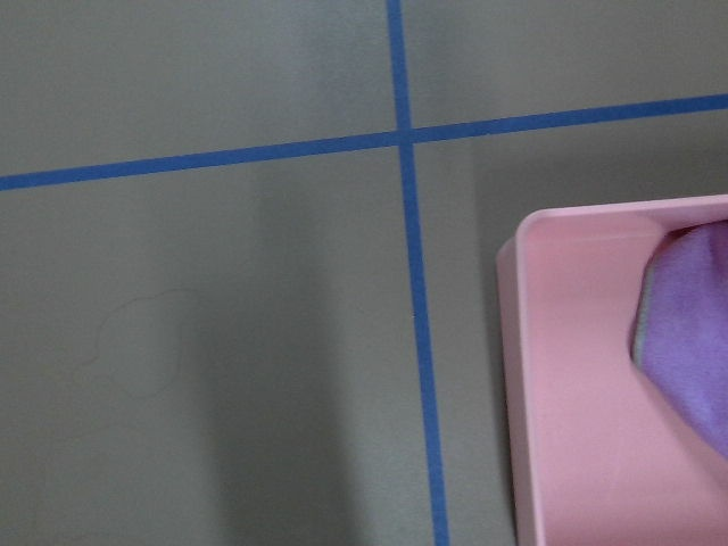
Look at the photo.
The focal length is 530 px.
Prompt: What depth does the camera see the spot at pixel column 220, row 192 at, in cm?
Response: 37.2 cm

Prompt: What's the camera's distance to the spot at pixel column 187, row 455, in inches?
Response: 14.5 in

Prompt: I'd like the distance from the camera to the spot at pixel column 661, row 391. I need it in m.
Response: 0.334 m

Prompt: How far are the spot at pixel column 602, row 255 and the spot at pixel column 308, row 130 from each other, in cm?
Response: 21.9 cm

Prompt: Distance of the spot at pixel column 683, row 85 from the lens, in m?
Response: 0.357 m

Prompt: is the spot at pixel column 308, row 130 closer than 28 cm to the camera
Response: nope

